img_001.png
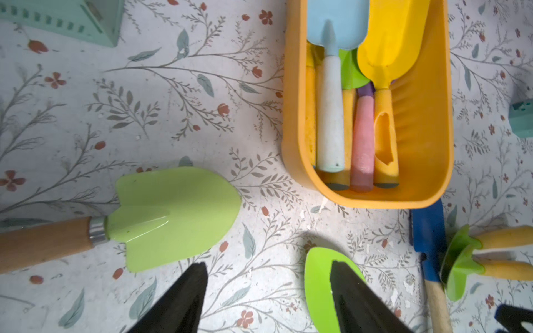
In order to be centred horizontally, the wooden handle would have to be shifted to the right.
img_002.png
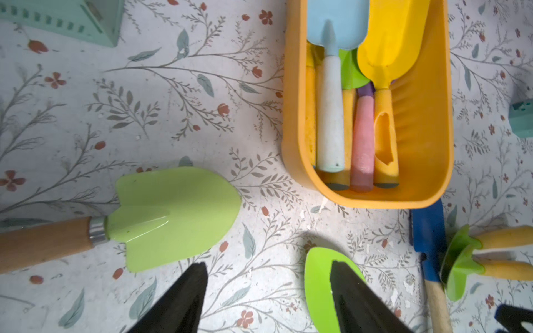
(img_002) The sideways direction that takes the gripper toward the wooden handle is left.
